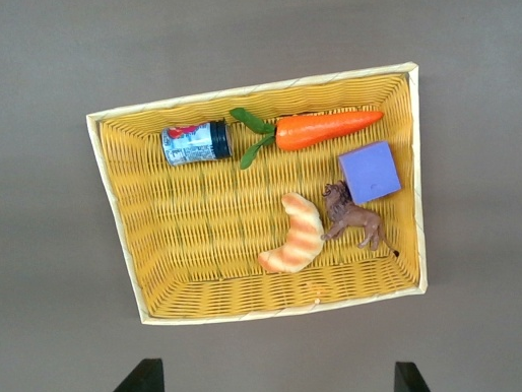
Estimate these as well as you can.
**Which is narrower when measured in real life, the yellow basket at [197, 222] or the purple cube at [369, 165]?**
the purple cube

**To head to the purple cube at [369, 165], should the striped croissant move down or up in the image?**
up

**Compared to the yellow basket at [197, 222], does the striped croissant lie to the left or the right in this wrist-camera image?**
right

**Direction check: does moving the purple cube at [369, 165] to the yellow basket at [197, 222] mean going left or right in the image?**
left

